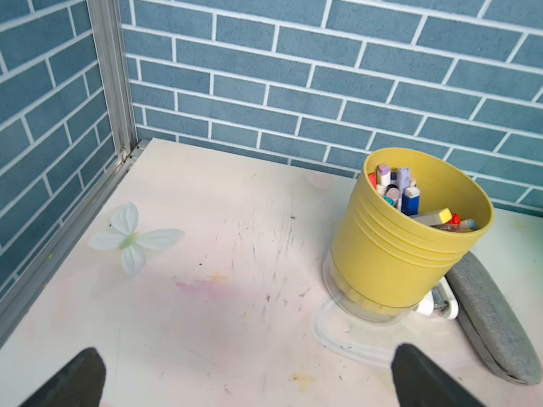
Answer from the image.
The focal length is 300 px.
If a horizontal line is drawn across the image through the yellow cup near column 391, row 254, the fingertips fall below it.
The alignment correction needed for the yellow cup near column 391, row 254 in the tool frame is 12.9 cm right and 8.8 cm down.
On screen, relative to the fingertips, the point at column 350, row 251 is higher.
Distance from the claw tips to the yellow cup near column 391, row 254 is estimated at 21.4 cm.
